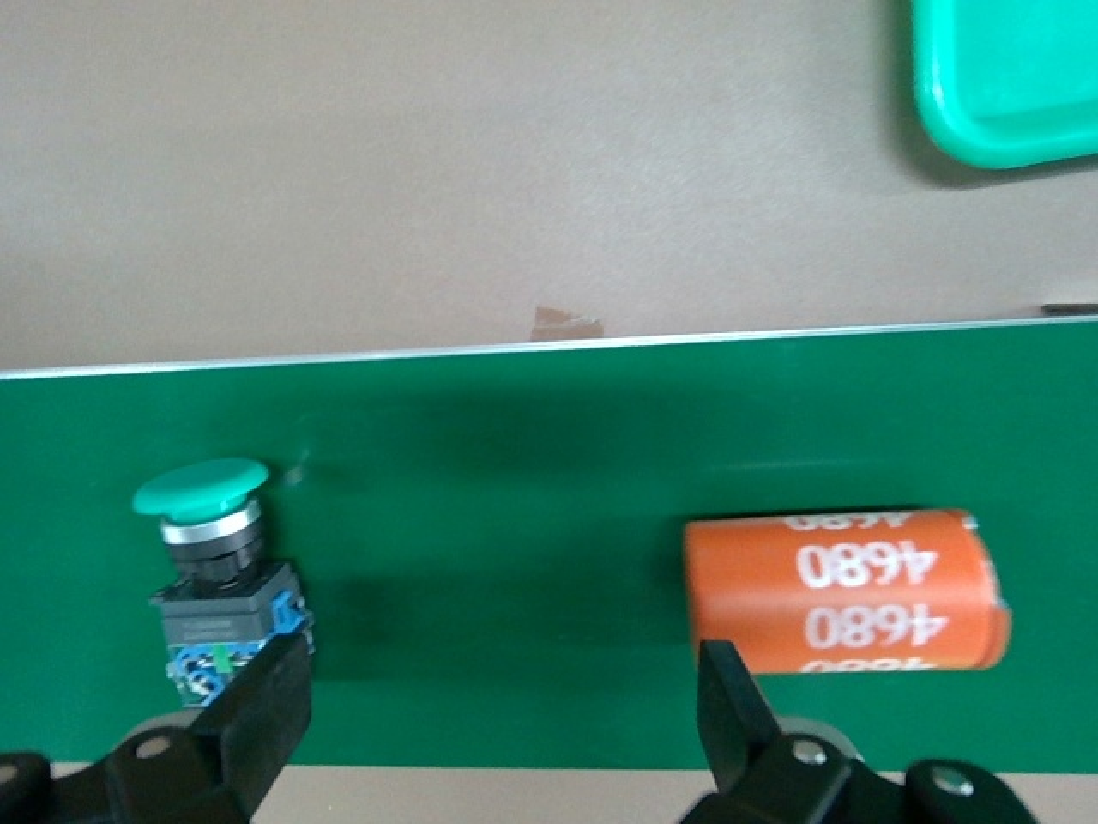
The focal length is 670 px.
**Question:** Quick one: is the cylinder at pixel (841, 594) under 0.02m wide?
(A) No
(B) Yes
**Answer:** A

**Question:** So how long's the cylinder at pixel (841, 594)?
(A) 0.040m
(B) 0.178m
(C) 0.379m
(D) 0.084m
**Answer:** D

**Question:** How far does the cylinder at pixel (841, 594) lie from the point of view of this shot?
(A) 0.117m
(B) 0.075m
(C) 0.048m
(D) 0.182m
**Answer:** D

